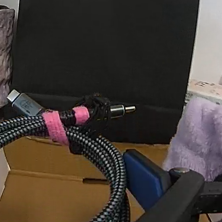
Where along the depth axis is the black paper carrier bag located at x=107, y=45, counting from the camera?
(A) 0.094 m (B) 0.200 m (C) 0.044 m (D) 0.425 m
(D) 0.425 m
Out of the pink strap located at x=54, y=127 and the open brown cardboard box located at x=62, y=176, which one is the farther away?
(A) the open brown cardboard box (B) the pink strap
(A) the open brown cardboard box
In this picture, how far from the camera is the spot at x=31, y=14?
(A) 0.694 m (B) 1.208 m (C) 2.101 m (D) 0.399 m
(D) 0.399 m
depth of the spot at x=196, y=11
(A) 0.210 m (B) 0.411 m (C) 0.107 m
(B) 0.411 m
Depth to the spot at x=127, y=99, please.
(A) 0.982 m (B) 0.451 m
(B) 0.451 m
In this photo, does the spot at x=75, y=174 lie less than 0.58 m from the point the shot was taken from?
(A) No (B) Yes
(B) Yes
